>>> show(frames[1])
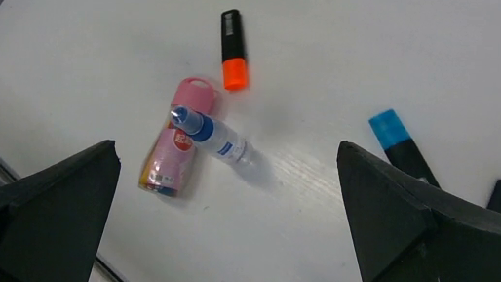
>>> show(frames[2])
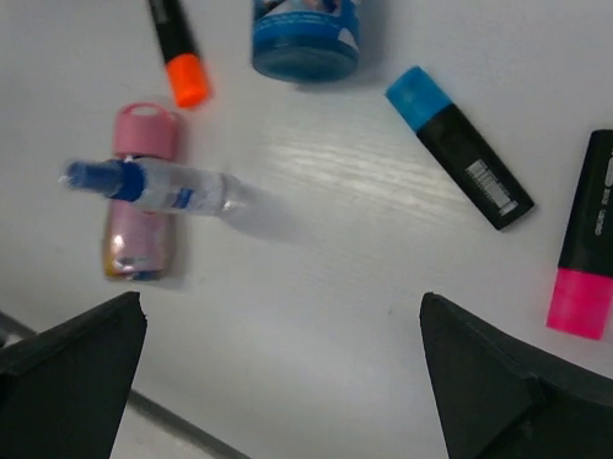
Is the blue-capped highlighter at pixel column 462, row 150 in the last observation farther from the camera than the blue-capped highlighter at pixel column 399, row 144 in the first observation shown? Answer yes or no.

no

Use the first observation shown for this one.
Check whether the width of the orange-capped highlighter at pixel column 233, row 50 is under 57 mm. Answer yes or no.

yes

